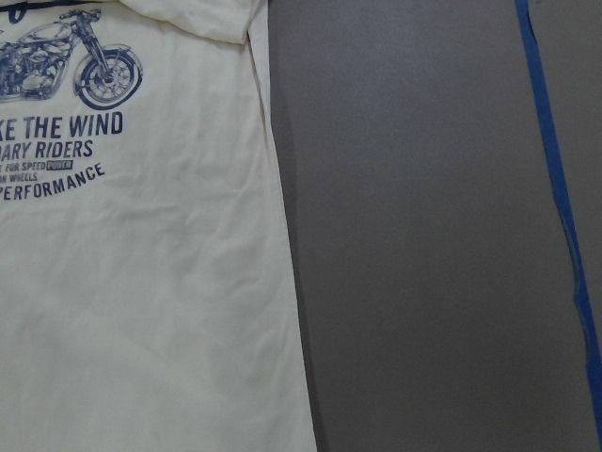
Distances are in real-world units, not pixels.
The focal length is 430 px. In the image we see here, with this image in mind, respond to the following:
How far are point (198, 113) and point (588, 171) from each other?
271mm

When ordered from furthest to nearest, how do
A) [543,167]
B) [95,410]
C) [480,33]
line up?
[480,33] → [543,167] → [95,410]

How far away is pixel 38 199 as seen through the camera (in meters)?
0.303

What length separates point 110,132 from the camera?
1.023 ft

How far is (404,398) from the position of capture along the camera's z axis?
0.261 metres

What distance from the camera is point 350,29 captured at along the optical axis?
1.069ft

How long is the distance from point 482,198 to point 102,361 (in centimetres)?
26.7

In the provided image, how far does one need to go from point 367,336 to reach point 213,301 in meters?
0.100

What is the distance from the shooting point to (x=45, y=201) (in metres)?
0.302

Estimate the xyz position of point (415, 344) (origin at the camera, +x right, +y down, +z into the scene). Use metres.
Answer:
(0.070, 0.074, 0.269)

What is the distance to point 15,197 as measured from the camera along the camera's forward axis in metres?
0.304

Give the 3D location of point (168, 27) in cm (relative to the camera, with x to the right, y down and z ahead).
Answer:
(-10.3, -15.1, 33.4)

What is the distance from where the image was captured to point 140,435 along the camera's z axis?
262mm

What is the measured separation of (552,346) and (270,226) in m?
0.190

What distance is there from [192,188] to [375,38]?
17.4 centimetres

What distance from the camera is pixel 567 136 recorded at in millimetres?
297

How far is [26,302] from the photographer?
0.285 m

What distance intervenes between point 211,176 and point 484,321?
0.202 m

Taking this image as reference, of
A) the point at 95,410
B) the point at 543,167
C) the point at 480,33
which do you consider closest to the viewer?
the point at 95,410

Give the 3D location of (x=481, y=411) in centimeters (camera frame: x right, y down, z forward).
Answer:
(10.6, 11.1, 25.7)

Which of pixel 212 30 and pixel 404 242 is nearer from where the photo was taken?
pixel 404 242

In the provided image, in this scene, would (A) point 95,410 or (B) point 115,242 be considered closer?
(A) point 95,410

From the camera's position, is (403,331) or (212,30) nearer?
(403,331)
